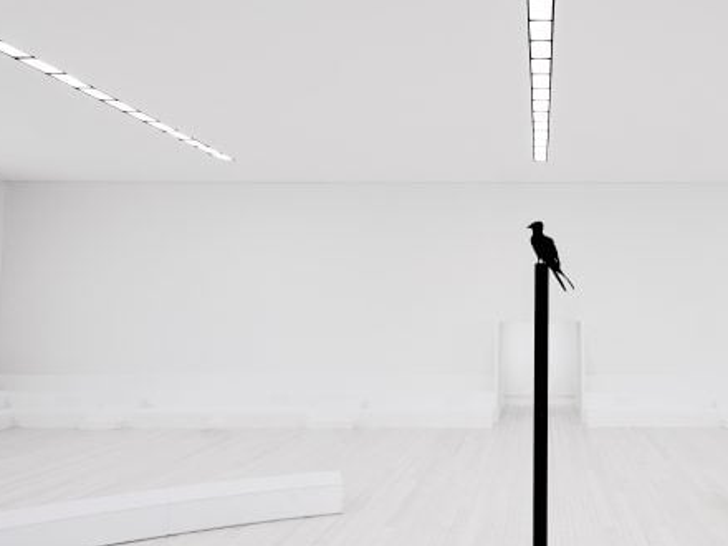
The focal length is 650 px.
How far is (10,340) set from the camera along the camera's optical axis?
15.9 meters

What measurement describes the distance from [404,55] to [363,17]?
2.95 ft

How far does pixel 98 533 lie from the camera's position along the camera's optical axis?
6.88 metres

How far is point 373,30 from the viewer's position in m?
6.34

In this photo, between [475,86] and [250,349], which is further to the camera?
[250,349]

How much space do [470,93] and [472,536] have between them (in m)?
5.01

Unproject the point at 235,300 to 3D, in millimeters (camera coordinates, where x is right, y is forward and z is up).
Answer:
(-2351, 14938, -559)

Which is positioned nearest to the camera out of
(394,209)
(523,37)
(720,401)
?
(523,37)

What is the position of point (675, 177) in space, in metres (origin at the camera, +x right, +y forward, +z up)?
(6.24, 11.88, 1.91)

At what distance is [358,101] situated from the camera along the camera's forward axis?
340 inches

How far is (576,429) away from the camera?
1147 cm

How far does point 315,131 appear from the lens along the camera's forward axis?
10289 mm

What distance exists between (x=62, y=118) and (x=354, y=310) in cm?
610

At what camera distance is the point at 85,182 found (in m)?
15.8

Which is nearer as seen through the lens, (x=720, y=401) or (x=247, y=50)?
(x=247, y=50)

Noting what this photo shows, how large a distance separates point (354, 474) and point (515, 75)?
560 centimetres

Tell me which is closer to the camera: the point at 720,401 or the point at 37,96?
the point at 37,96

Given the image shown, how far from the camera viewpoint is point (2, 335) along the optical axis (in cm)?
1596

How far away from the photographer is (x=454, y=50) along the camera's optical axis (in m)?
6.61

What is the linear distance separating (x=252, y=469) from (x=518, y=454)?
3795 mm

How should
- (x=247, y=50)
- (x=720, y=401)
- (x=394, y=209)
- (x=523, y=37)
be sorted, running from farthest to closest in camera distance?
(x=394, y=209)
(x=720, y=401)
(x=247, y=50)
(x=523, y=37)

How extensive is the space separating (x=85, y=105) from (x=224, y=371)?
653 centimetres

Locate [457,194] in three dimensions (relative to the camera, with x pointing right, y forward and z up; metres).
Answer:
(2.12, 13.80, 1.67)
